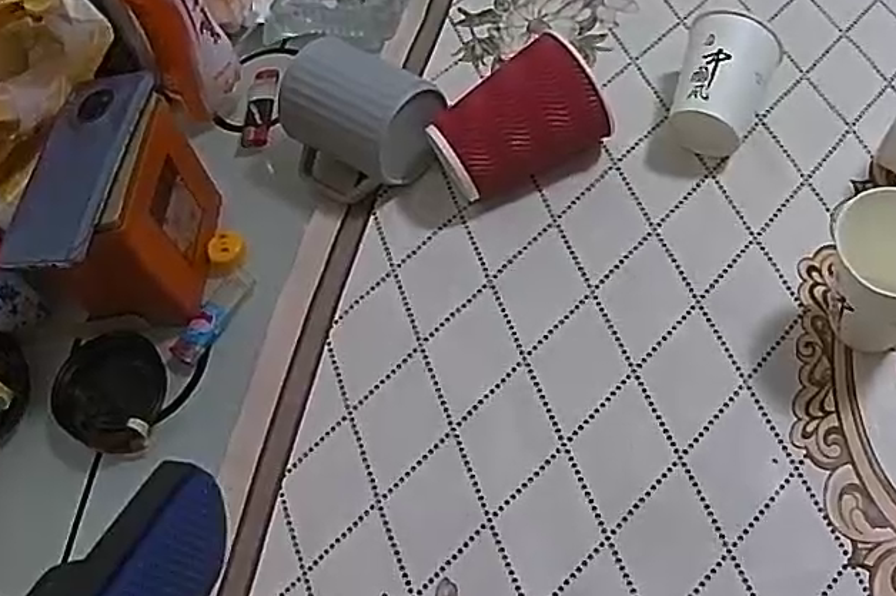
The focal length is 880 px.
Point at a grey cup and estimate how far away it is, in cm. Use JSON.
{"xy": [361, 116], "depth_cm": 57.3}
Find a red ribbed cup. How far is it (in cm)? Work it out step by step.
Location: (537, 110)
Edges: (437, 156), (594, 78)
Span in pixels = sqrt((594 - 437)^2 + (156 - 78)^2) = 175 px
True span ≈ 11.5 cm
Depth = focal length * true span / span in pixels = 880 * 11.5 / 175 = 57.8 cm
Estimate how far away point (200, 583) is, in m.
0.100
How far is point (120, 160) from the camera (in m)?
0.498
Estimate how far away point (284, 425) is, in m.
0.516
